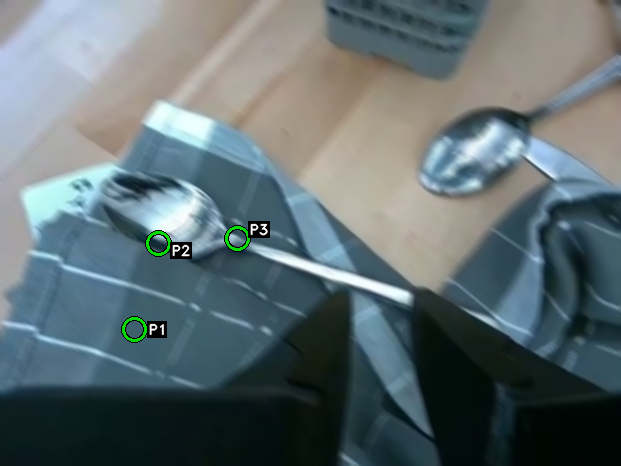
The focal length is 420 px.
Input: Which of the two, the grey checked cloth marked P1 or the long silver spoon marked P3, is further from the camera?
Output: Of the grey checked cloth marked P1 and the long silver spoon marked P3, the camera is farther from the long silver spoon.
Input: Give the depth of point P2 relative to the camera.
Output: The distance between the lens and point P2 is 8.1 inches.
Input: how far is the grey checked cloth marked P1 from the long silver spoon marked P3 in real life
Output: Straight-line distance, the long silver spoon marked P3 to the grey checked cloth marked P1: 2.5 inches.
